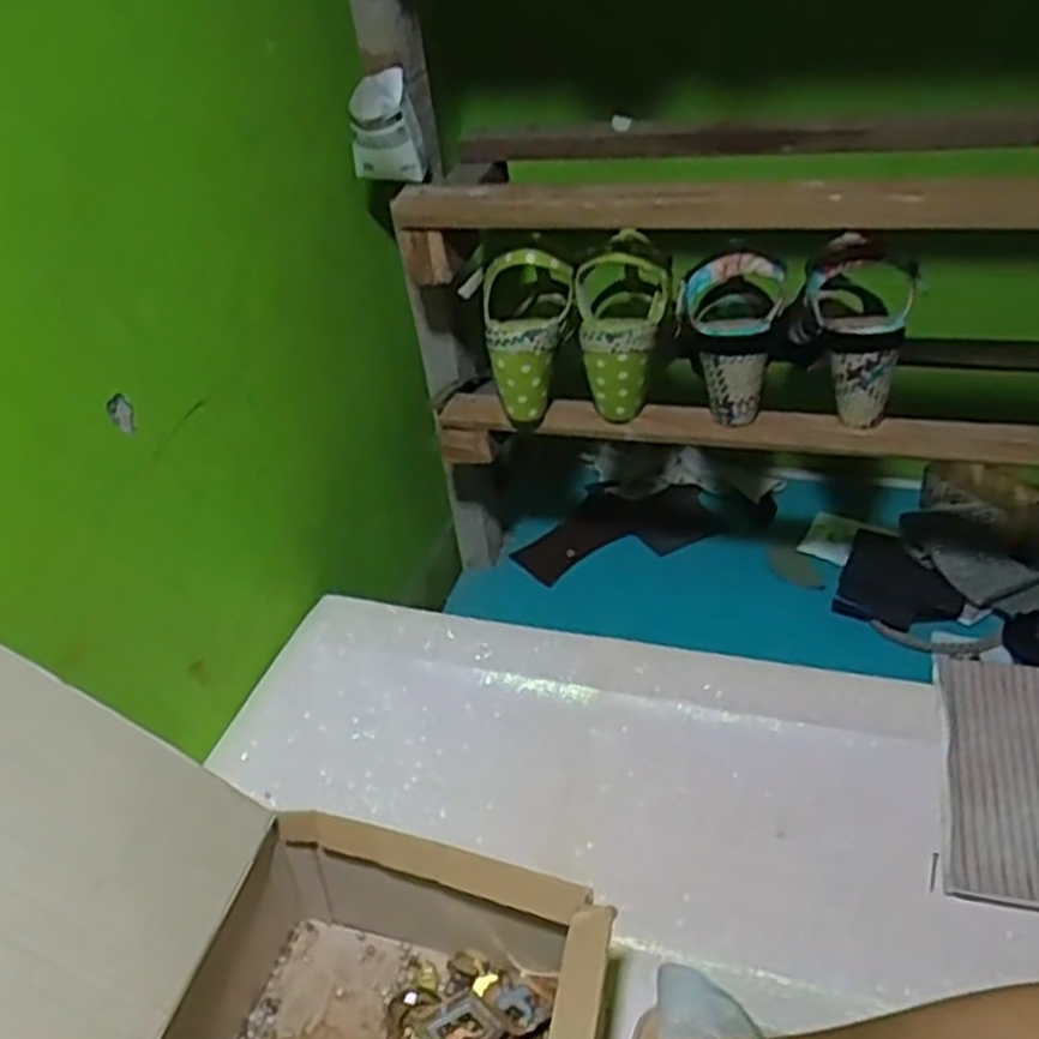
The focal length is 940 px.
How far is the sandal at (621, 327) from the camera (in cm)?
79.8
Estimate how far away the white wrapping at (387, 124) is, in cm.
76.8
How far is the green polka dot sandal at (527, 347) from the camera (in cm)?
81.1
